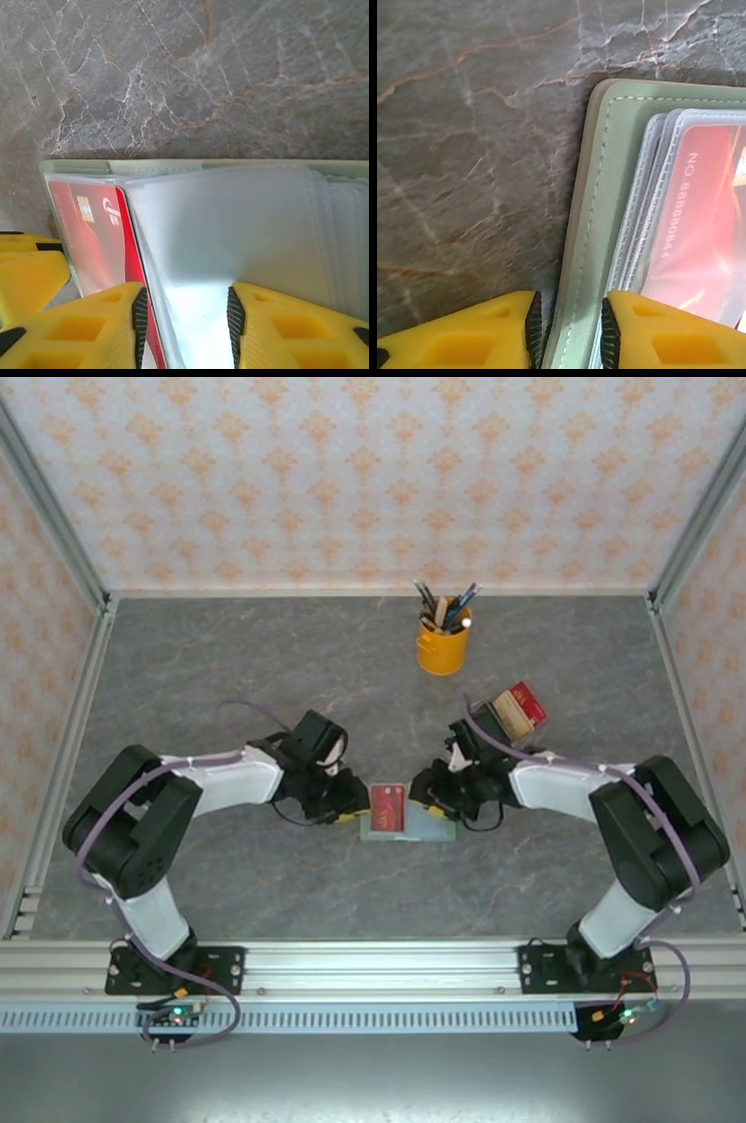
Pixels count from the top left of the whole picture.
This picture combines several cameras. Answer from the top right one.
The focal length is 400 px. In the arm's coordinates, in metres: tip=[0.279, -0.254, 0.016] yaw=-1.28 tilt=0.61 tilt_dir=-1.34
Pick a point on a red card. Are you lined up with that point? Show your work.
Red card: pixel (722, 212)
Going straight down, the gripper lands at: (569, 306)
Gap right in the image ≈ 0.044 m
Gap up in the image ≈ 0.014 m
Image right, in the arm's axes = (cos(yaw), sin(yaw)) = (cos(-1.28), sin(-1.28)) = (0.287, -0.958)
Image up, in the arm's axes = (-sin(yaw), cos(yaw)) = (0.958, 0.287)
Move = gap right × image right + gap up × image up = 0.044 × (0.287, -0.958) + 0.014 × (0.958, 0.287) = (0.026, -0.038) m
New position = tip + move = (0.279, -0.254) + (0.026, -0.038) = (0.305, -0.292) m
Distance to move = √(0.026² + (-0.038)²) = 0.046 m
Lined up (within 0.02 m)? 0.046 ≥ 0.02, so no
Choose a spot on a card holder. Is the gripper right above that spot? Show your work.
Card holder: pixel (596, 182)
Going straight down, the gripper lands at: (569, 306)
Gap right in the image ≈ 0.009 m
Gap up in the image ≈ 0.032 m
Image right, in the arm's axes = (cos(yaw), sin(yaw)) = (cos(-1.28), sin(-1.28)) = (0.287, -0.958)
Image up, in the arm's axes = (-sin(yaw), cos(yaw)) = (0.958, 0.287)
Move = gap right × image right + gap up × image up = 0.009 × (0.287, -0.958) + 0.032 × (0.958, 0.287) = (0.033, 0.001) m
New position = tip + move = (0.279, -0.254) + (0.033, 0.001) = (0.312, -0.253) m
Distance to move = √(0.033² + 0.001²) = 0.033 m
Lined up (within 0.02 m)? 0.033 ≥ 0.02, so no
